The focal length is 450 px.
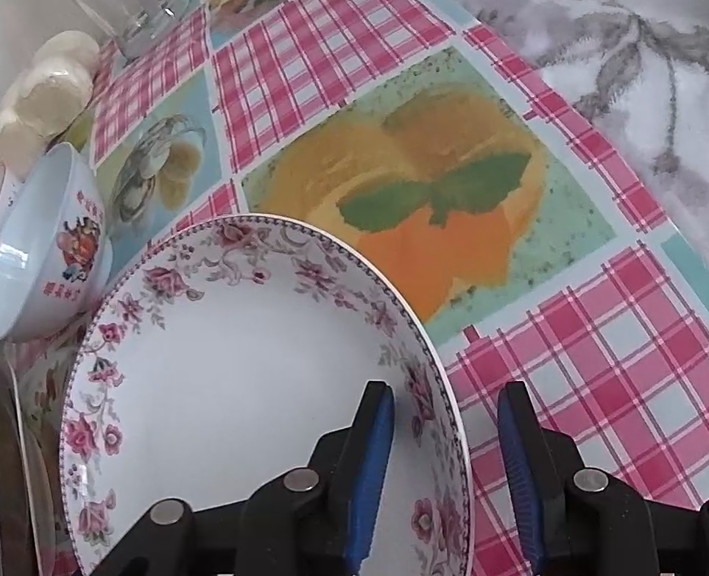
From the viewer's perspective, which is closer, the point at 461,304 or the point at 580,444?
the point at 580,444

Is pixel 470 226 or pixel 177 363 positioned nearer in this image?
pixel 470 226

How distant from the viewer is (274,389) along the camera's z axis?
0.507 ft

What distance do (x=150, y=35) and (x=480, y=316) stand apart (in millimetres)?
393

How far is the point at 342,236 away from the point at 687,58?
158mm

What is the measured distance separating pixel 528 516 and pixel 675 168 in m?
0.122

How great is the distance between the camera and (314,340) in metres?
0.151

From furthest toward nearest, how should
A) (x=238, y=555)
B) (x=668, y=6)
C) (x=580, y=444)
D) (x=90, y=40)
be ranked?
(x=90, y=40), (x=668, y=6), (x=580, y=444), (x=238, y=555)

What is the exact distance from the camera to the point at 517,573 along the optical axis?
10.4cm

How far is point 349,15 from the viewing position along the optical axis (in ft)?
0.727

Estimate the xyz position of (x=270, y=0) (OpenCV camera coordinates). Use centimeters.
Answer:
(-6.8, -19.8, 26.9)

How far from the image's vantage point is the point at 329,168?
0.602 feet

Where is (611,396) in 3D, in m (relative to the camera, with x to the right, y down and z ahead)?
(0.070, 0.031, 0.108)

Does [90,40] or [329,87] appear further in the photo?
[90,40]

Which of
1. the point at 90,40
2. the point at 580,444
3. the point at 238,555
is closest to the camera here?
the point at 238,555

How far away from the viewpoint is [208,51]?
0.909 feet

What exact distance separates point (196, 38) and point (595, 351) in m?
0.338

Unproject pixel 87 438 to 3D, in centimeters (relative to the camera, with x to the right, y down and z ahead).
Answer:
(-12.5, 6.7, 17.4)

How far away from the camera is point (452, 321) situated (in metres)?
0.139

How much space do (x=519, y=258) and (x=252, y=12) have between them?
0.263 m

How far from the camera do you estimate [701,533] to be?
5.3 centimetres

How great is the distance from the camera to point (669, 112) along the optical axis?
126 mm

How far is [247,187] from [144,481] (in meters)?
0.139
